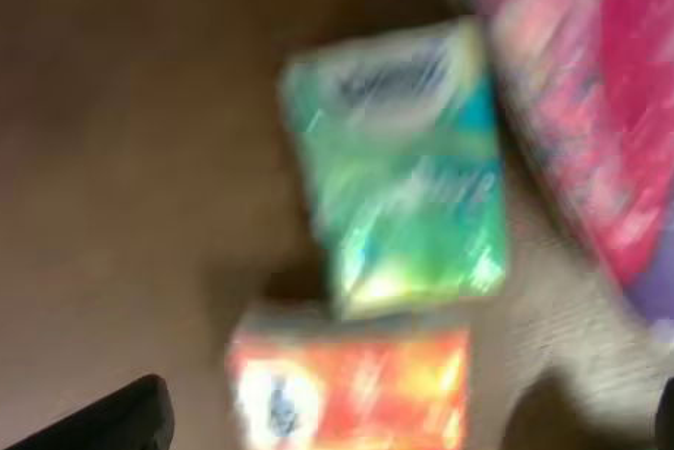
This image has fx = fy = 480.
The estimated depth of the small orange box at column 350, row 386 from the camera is one hundred fifty-four millimetres.
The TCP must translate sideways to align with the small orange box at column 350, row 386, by nineteen millimetres left.
